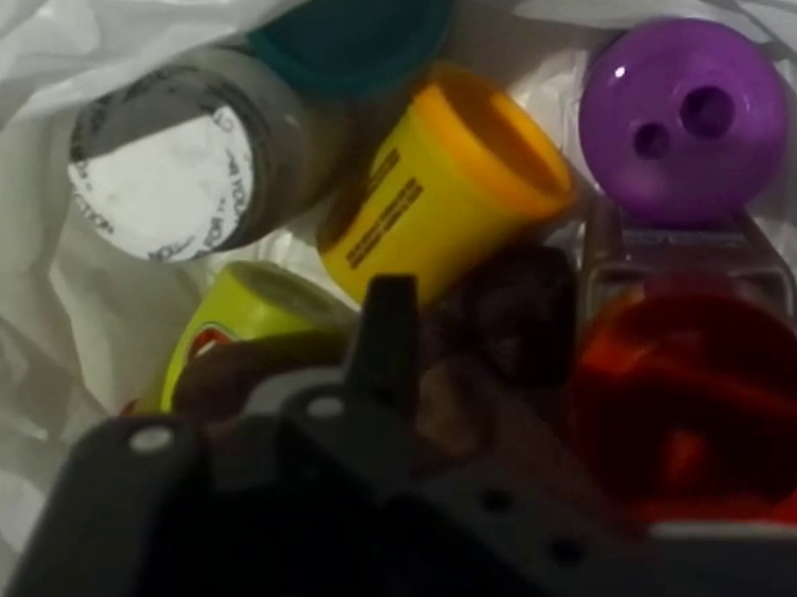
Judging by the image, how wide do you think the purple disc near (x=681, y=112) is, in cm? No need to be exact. 4 cm
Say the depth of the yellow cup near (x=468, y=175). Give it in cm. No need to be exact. 23 cm
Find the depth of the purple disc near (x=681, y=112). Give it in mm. 209 mm
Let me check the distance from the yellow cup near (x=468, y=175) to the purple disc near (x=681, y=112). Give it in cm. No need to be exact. 5 cm
